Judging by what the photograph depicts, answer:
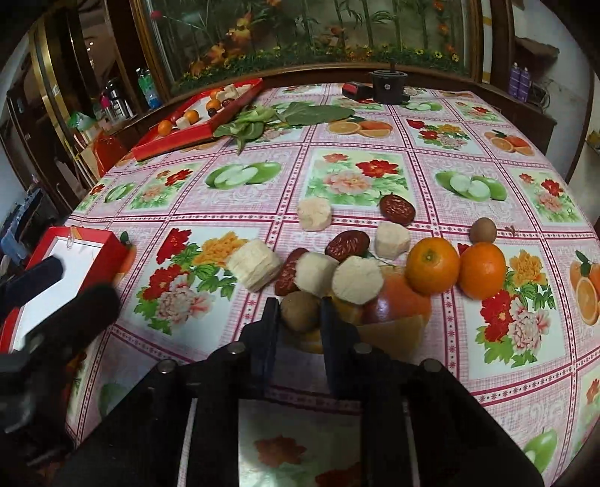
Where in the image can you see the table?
(372, 223)

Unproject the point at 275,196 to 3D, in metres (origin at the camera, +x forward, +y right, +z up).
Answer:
(0.171, -0.016, 0.038)

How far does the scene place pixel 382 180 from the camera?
0.167 meters

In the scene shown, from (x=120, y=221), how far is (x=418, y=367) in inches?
11.13

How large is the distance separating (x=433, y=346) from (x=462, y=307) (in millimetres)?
28

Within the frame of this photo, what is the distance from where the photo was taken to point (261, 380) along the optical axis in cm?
6.5

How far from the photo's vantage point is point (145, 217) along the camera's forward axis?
19.2 centimetres

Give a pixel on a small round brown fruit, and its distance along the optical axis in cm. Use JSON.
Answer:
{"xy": [300, 311], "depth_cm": 10.1}

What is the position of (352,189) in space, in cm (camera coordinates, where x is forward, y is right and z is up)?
(16.3, 4.1, 4.2)

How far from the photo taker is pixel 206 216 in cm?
17.1

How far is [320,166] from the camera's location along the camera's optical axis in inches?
7.39

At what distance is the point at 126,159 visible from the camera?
1.059ft

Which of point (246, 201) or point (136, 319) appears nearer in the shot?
point (136, 319)

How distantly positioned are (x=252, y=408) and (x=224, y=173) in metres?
0.196

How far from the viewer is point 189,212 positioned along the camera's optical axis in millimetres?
178

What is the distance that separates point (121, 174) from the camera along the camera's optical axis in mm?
291

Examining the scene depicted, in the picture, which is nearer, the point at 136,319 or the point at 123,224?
the point at 136,319

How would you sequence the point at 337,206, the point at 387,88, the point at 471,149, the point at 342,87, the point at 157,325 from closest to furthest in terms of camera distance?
the point at 157,325 < the point at 337,206 < the point at 471,149 < the point at 387,88 < the point at 342,87

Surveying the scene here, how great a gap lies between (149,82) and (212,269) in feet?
4.233
